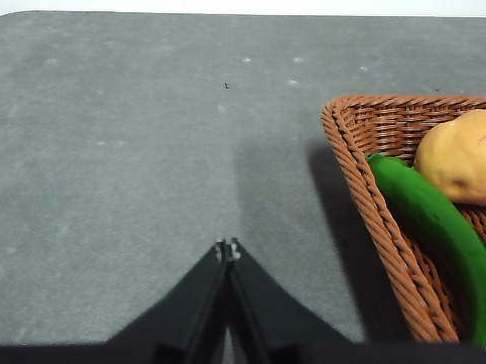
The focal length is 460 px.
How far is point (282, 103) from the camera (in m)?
0.469
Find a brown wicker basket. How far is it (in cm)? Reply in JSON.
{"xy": [386, 124], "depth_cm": 35.0}
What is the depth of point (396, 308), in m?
0.258
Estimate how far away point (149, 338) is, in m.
0.080
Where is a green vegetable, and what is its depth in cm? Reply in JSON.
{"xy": [449, 240], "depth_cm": 25.4}
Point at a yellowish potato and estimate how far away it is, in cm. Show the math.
Location: (480, 156)
Edge pixels: (478, 110), (478, 204)
Size in pixels = 204 − 110 = 94 px
Physical size ≈ 6.3 cm
Depth = focal length × physical size ÷ size in pixels = 460 × 6.3 ÷ 94 = 30.8 cm
